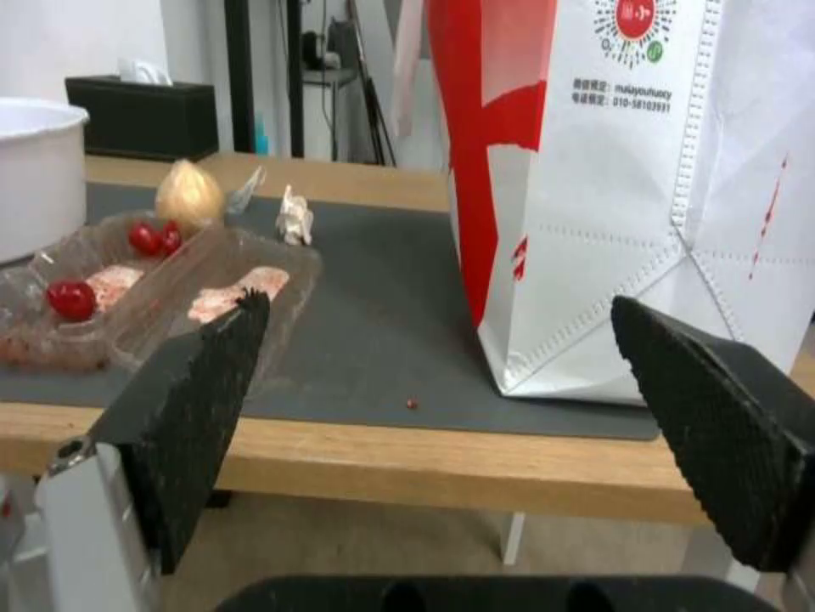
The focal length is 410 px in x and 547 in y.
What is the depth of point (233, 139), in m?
1.040
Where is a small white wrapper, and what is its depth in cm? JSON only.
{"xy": [295, 219], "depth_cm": 48.9}
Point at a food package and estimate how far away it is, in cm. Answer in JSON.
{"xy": [632, 137], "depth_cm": 25.0}
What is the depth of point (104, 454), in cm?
7.0
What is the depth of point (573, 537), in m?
1.139
